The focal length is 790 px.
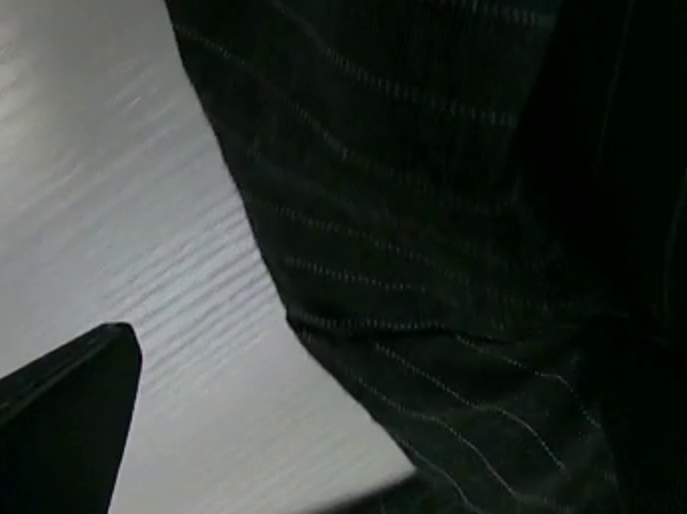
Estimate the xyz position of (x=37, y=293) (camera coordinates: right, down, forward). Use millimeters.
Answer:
(-74, 9, 189)

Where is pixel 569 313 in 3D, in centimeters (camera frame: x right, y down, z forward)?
(3.7, 0.9, 12.9)

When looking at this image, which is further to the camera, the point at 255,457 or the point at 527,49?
the point at 255,457

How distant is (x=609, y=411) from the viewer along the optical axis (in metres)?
0.138

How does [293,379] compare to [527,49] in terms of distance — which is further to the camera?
[293,379]

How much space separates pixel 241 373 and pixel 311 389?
21mm

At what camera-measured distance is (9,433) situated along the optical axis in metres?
0.099

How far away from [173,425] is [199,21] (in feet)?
0.380

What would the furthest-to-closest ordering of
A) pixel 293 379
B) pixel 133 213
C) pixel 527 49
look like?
1. pixel 293 379
2. pixel 133 213
3. pixel 527 49

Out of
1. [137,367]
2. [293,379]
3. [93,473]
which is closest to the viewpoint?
[93,473]

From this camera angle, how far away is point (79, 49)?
163 mm

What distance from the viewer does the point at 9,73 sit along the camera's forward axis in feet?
0.532

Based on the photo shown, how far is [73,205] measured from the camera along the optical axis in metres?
0.180

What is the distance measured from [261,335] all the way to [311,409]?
0.100 feet

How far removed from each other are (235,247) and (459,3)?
4.21 inches

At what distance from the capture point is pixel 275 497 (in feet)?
0.782

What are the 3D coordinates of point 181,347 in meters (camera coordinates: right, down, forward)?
(-0.042, 0.023, 0.205)

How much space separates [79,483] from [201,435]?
0.100 meters

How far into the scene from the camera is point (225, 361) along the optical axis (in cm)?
20.9

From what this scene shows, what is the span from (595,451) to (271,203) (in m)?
0.082

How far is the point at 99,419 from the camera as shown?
0.130 metres

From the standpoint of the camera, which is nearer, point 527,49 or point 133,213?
point 527,49

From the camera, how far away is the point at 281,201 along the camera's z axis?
15.0 centimetres
